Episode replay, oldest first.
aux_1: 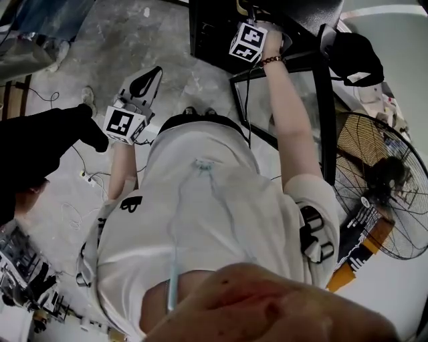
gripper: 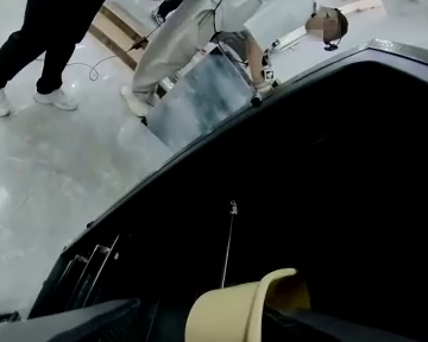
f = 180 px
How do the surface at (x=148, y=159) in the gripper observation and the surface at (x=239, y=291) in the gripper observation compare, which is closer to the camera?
The surface at (x=239, y=291) in the gripper observation.
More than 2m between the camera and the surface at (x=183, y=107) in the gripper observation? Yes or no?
No.
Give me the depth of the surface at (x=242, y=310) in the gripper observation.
0.059m.
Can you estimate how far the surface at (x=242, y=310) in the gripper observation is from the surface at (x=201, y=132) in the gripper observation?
1.391m.
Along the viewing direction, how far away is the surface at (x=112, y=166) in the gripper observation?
1.023m.
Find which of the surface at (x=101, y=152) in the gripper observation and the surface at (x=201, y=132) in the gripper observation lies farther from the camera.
The surface at (x=201, y=132) in the gripper observation.
